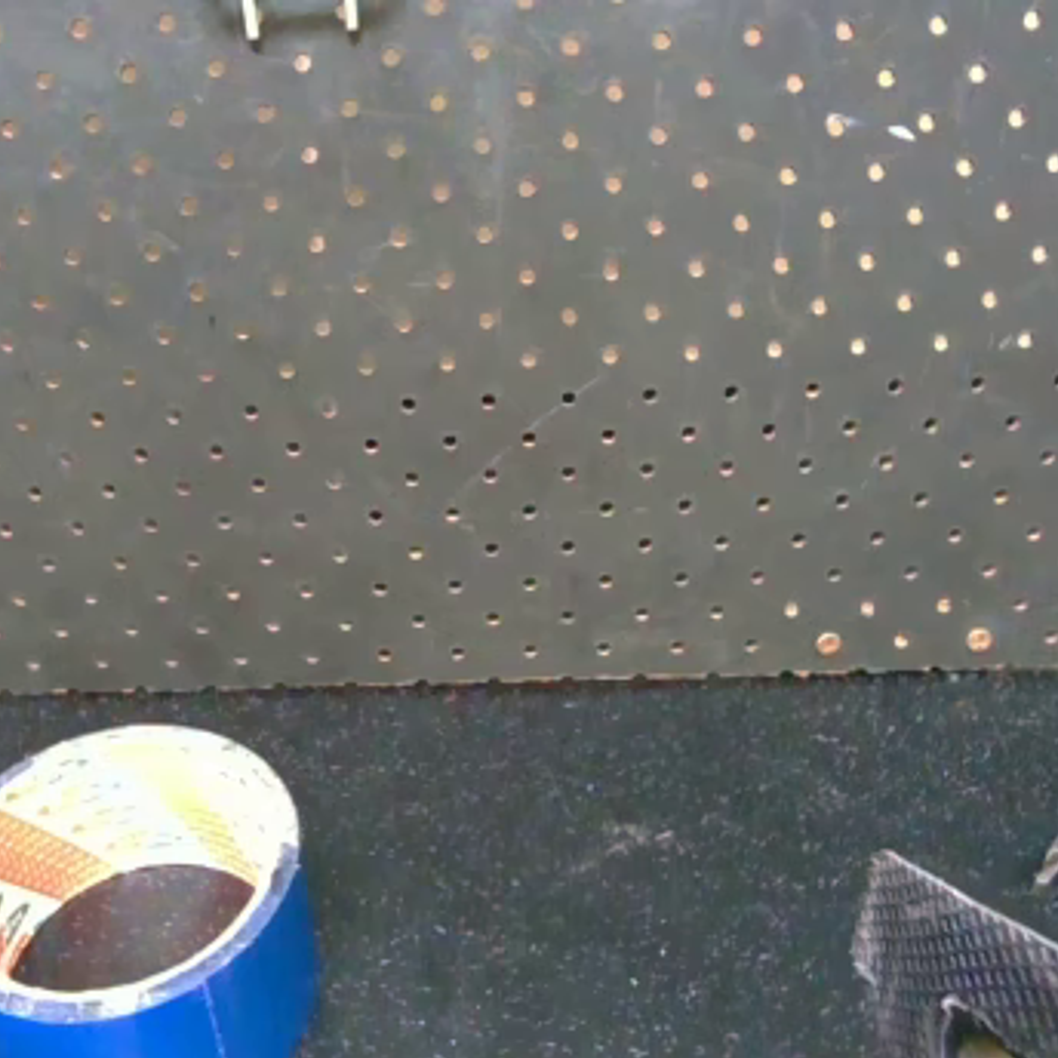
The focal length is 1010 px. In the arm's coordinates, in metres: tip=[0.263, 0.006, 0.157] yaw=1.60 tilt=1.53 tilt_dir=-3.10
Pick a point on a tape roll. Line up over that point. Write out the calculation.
Tape roll: pixel (182, 1016)
Where the gripper would land: below the image
Error right in the image ≈ -0.055 m
Error up in the image ≈ 0.066 m
Image right, in the arm's axes = (cos(yaw), sin(yaw)) = (cos(1.60), sin(1.60)) = (-0.029, 1.000)
Image up, in the arm's axes = (-sin(yaw), cos(yaw)) = (-1.000, -0.029)
Move = error right × image right + error up × image up = -0.055 × (-0.029, 1.000) + 0.066 × (-1.000, -0.029) = (-0.064, -0.057) m
Goal = tip + move = (0.263, 0.006) + (-0.064, -0.057) = (0.199, -0.051) m
Distance to move = √((-0.064)² + (-0.057)²) = 0.086 m
Lined up before moving (within 0.02 m)? 0.086 ≥ 0.02, so no
